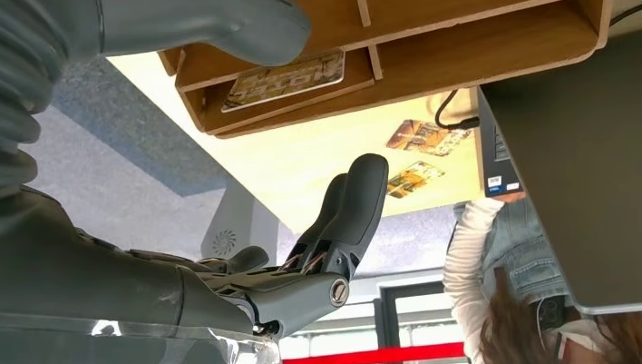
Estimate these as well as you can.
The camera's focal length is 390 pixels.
Comparing the card at [284, 80] and the spot at [398, 275], the more distant object is the spot at [398, 275].
From where the picture was taken, the spot at [473, 247] is about 2.7 ft away.
The spot at [79, 189] sits 6.8 ft from the camera.
